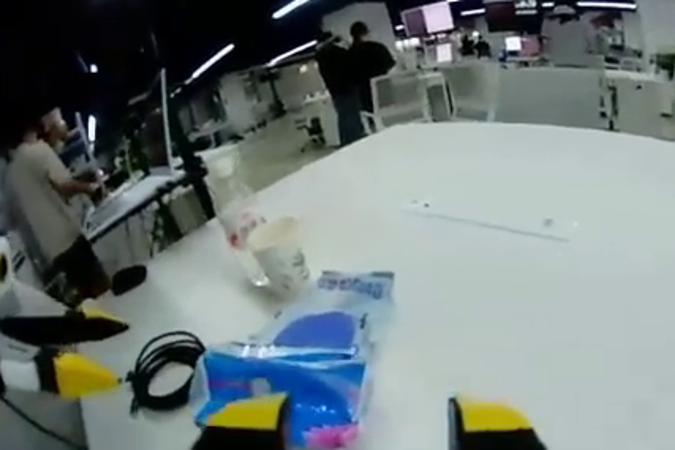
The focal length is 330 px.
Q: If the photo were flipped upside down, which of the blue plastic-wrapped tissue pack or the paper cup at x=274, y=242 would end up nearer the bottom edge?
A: the paper cup
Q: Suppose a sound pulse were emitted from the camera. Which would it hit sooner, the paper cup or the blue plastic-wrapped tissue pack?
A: the blue plastic-wrapped tissue pack
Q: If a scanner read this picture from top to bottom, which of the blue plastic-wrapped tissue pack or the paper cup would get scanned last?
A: the blue plastic-wrapped tissue pack
